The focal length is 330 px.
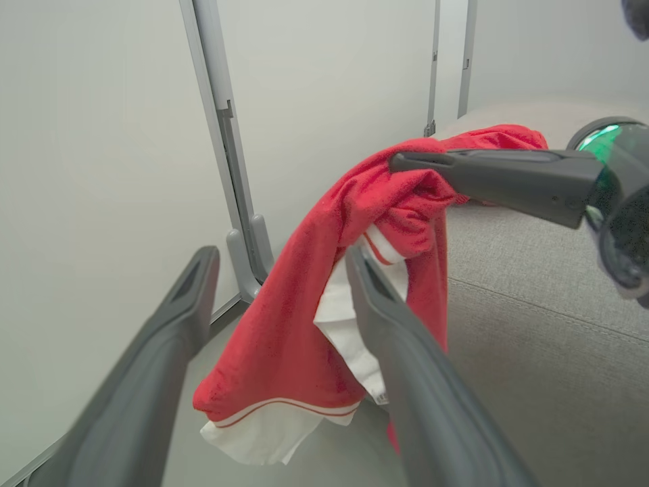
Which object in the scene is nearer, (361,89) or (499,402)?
(499,402)

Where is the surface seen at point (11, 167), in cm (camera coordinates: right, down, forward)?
(-39.9, -9.7, 37.0)

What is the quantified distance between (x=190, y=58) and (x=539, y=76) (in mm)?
1248

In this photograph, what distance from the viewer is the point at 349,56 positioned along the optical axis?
91.0 cm

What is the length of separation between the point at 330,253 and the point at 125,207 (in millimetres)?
468

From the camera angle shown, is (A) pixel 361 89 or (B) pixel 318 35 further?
(A) pixel 361 89

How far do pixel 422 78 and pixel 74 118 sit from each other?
1.298 m

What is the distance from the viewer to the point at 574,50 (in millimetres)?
1116

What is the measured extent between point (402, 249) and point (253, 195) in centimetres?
62.7

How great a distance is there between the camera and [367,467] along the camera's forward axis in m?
0.528

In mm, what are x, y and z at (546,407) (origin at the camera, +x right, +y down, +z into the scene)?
(213, 158, 334)

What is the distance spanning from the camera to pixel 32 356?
1.455 feet

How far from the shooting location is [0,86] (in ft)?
1.117

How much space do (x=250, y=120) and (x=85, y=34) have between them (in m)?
0.330

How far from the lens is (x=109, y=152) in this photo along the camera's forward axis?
1.529ft

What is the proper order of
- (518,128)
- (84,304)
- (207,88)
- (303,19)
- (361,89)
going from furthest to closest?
(361,89), (303,19), (207,88), (84,304), (518,128)

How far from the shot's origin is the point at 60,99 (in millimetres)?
396

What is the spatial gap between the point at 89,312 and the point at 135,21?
18.14 inches

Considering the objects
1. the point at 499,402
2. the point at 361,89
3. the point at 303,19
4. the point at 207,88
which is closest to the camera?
the point at 499,402

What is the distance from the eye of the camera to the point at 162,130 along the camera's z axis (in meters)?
0.529

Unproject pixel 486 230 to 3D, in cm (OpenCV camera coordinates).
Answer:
(18.9, -1.5, 40.3)

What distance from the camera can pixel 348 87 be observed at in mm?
949

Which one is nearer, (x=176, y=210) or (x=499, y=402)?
(x=499, y=402)
